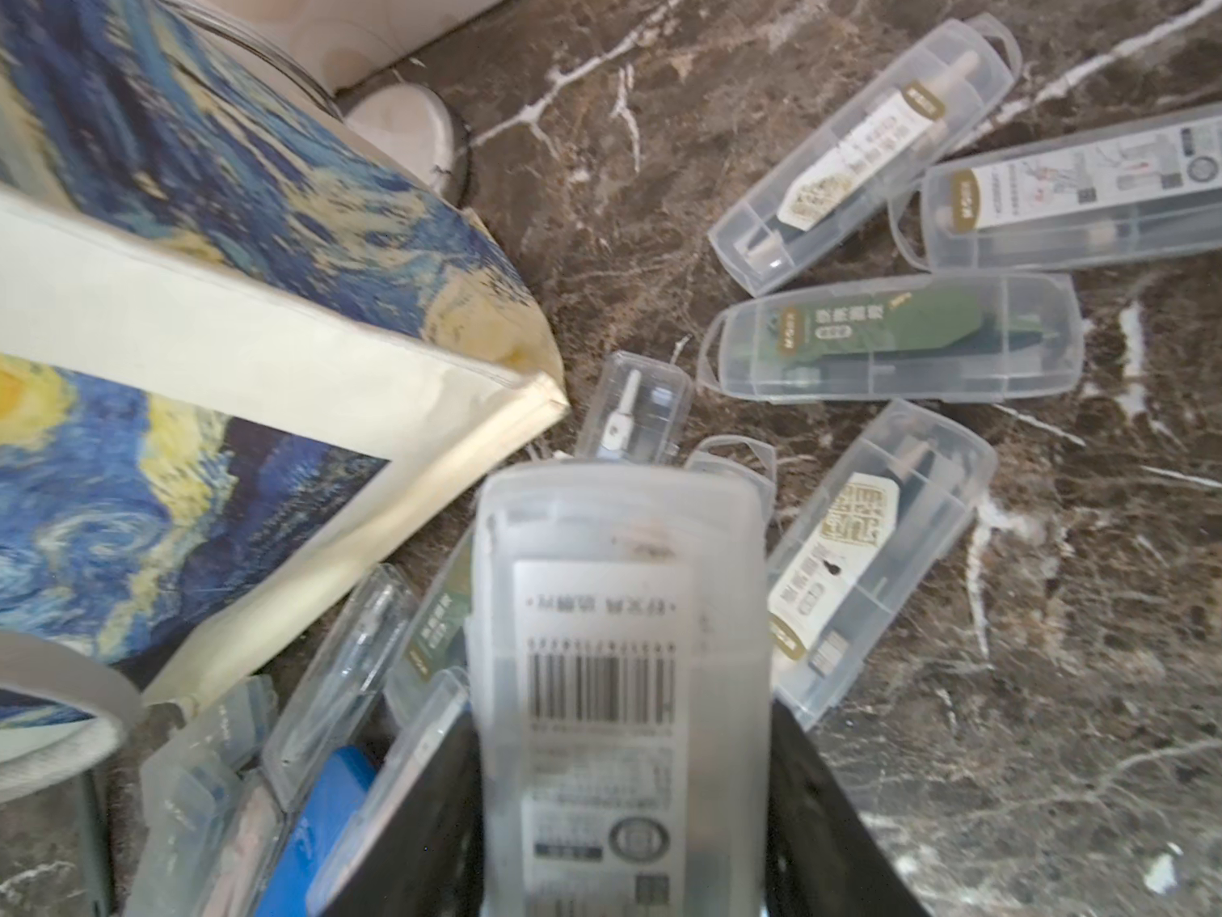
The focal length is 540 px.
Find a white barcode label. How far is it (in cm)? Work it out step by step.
Pixel: (1187, 154)
Edge pixels: (1161, 128), (1173, 195)
Size in pixels = sqrt((1173 - 1161)^2 + (195 - 128)^2) = 68 px
Actual size ≈ 2.3 cm
Depth = focal length * actual size / size in pixels = 540 * 2.3 / 68 = 18.3 cm
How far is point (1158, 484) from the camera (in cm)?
18.2
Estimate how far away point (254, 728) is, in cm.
33.5
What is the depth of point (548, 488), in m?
0.073
